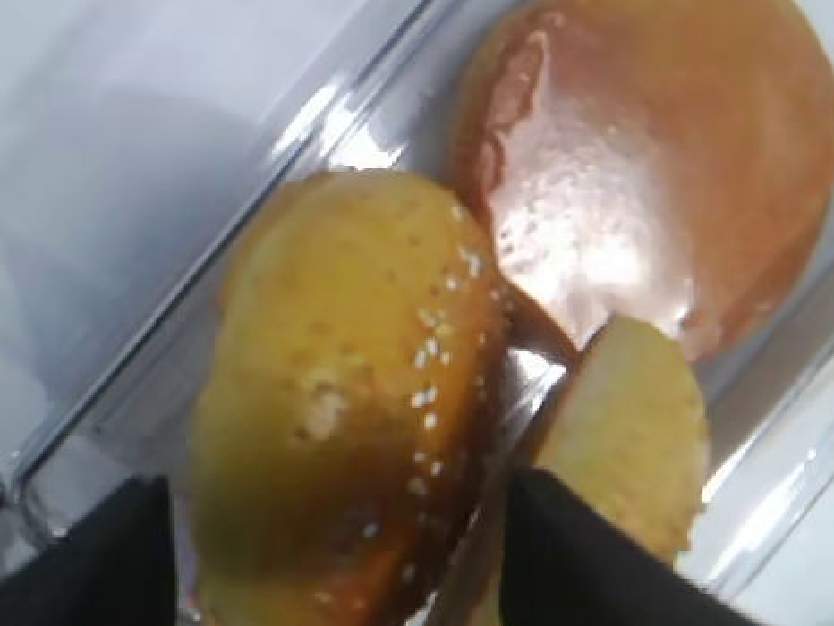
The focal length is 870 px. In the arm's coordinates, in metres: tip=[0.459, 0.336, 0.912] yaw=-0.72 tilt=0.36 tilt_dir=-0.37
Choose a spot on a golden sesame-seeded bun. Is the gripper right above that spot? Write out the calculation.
Golden sesame-seeded bun: pixel (349, 408)
Going straight down, the gripper lands at: (335, 564)
Offset right in the image ≈ 0.002 m
Offset up in the image ≈ 0.022 m
Image right, in the arm's axes = (cos(yaw), sin(yaw)) = (cos(-0.72), sin(-0.72)) = (0.752, -0.659)
Image up, in the arm's axes = (-sin(yaw), cos(yaw)) = (0.659, 0.752)
Move = offset right × image right + offset up × image up = 0.002 × (0.752, -0.659) + 0.022 × (0.659, 0.752) = (0.016, 0.015) m
Goal = tip + move = (0.459, 0.336) + (0.016, 0.015) = (0.475, 0.351) m
Distance to move = √(0.016² + 0.015²) = 0.022 m
Lined up (within 0.02 m)? 0.022 ≥ 0.02, so no
